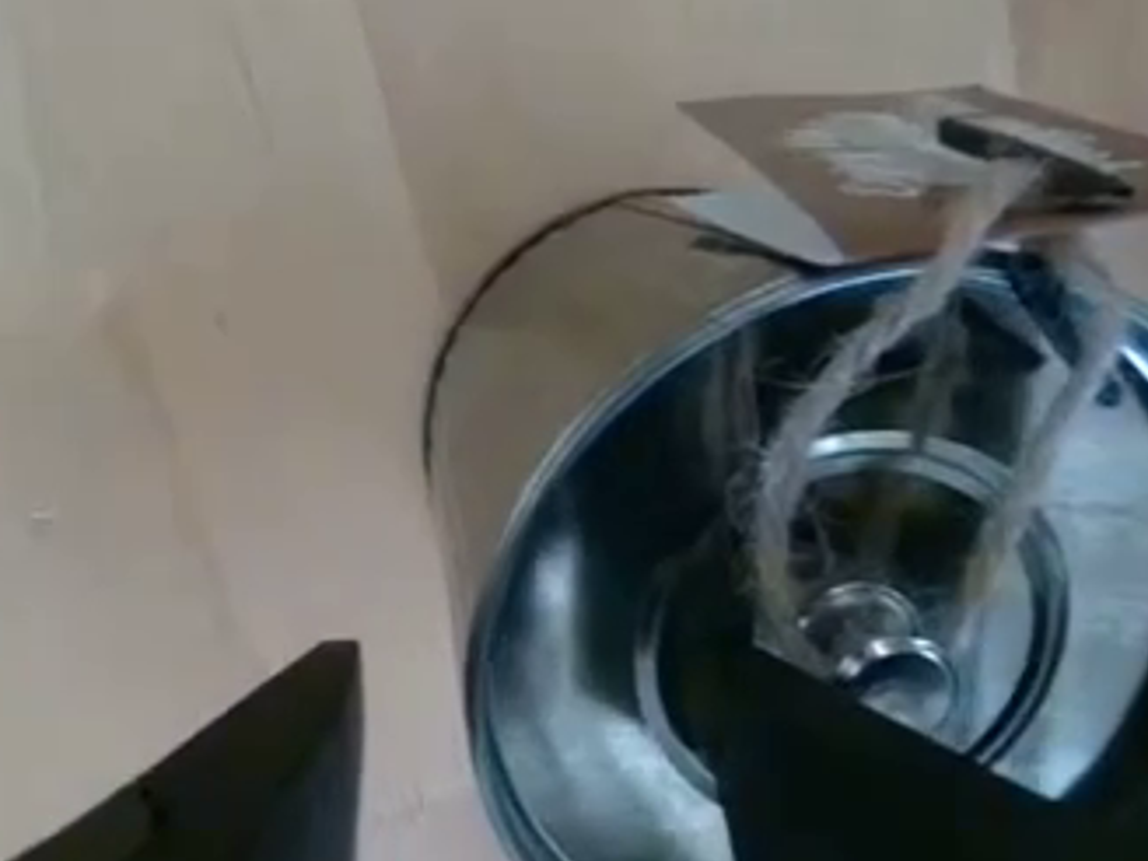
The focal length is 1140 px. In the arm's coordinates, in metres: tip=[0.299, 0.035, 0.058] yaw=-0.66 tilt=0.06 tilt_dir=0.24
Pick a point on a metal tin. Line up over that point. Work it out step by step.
Metal tin: pixel (1125, 579)
Spot straight below the gripper: (555, 698)
Offset right in the picture ≈ 0.052 m
Offset up in the picture ≈ 0.013 m
Picture right, in the arm's axes = (cos(yaw), sin(yaw)) = (cos(-0.66), sin(-0.66)) = (0.790, -0.613)
Picture up, in the arm's axes = (-sin(yaw), cos(yaw)) = (0.613, 0.790)
Move = offset right × picture right + offset up × picture up = 0.052 × (0.790, -0.613) + 0.013 × (0.613, 0.790) = (0.049, -0.022) m
Goal = tip + move = (0.299, 0.035) + (0.049, -0.022) = (0.348, 0.013) m
Distance to move = √(0.049² + (-0.022)²) = 0.054 m
Lined up before moving (within 0.02 m)? 0.054 ≥ 0.02, so no
